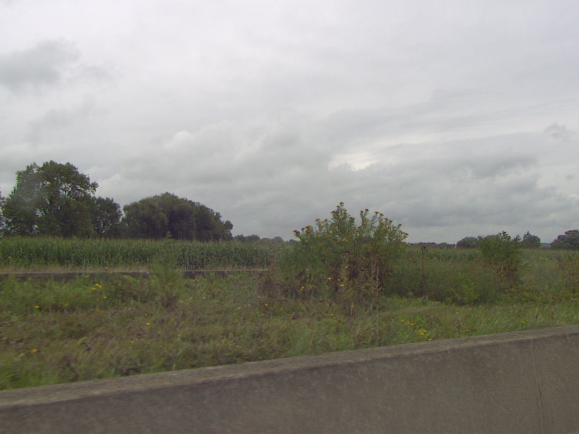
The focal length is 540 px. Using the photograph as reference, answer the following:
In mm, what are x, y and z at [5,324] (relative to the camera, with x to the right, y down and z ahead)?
(-1988, 724, 3521)

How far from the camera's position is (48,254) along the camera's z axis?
106 ft

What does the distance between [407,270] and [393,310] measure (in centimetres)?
178

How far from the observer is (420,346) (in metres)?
3.03

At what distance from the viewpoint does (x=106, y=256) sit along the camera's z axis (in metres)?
34.3

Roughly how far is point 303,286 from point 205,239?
3511 cm

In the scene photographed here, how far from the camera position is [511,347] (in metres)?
3.42

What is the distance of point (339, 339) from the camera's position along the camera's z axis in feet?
9.84

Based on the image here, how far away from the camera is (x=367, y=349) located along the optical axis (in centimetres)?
292

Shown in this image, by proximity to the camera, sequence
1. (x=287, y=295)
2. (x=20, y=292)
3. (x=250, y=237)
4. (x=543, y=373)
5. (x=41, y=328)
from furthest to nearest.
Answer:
(x=250, y=237) → (x=287, y=295) → (x=20, y=292) → (x=543, y=373) → (x=41, y=328)

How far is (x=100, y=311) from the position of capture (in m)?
4.01

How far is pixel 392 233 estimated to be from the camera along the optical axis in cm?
633

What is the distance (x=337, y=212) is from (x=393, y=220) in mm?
628

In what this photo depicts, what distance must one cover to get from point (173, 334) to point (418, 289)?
3.73 metres

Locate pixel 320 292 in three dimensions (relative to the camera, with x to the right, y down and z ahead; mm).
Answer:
(292, 705, 5222)

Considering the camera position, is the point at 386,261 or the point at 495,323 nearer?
the point at 495,323

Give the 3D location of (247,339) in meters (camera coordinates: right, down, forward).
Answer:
(-0.26, 0.73, 3.29)

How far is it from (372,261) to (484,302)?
4.52ft

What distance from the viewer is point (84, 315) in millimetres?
3884

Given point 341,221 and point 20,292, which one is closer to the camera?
point 20,292

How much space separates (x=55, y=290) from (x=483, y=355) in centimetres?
354

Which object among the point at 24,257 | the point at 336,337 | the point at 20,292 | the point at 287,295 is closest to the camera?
the point at 336,337

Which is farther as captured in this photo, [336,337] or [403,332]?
[403,332]
